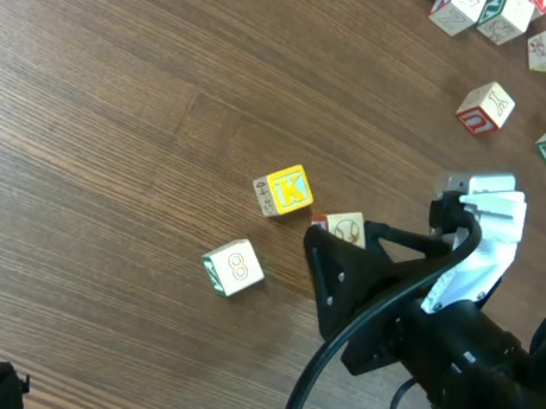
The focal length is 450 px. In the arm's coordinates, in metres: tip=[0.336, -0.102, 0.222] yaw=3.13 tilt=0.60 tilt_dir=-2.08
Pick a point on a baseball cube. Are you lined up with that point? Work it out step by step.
Baseball cube: pixel (234, 270)
Spot straight below the gripper: (136, 295)
Error right in the image ≈ 0.062 m
Error up in the image ≈ 0.019 m
Image right, in the arm's axes = (cos(yaw), sin(yaw)) = (cos(3.13), sin(3.13)) = (-1.000, 0.012)
Image up, in the arm's axes = (-sin(yaw), cos(yaw)) = (-0.012, -1.000)
Move = error right × image right + error up × image up = 0.062 × (-1.000, 0.012) + 0.019 × (-0.012, -1.000) = (-0.062, -0.018) m
New position = tip + move = (0.336, -0.102) + (-0.062, -0.018) = (0.274, -0.120) m
Length of the move = √((-0.062)² + (-0.018)²) = 0.065 m
Lined up (within 0.02 m)? 0.065 ≥ 0.02, so no
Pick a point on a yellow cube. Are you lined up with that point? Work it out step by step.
Yellow cube: pixel (284, 187)
Spot straight below the gripper: (136, 295)
Error right in the image ≈ 0.098 m
Error up in the image ≈ 0.078 m
Image right, in the arm's axes = (cos(yaw), sin(yaw)) = (cos(3.13), sin(3.13)) = (-1.000, 0.012)
Image up, in the arm's axes = (-sin(yaw), cos(yaw)) = (-0.012, -1.000)
Move = error right × image right + error up × image up = 0.098 × (-1.000, 0.012) + 0.078 × (-0.012, -1.000) = (-0.099, -0.077) m
New position = tip + move = (0.336, -0.102) + (-0.099, -0.077) = (0.237, -0.179) m
Length of the move = √((-0.099)² + (-0.077)²) = 0.125 m
Lined up (within 0.02 m)? 0.125 ≥ 0.02, so no
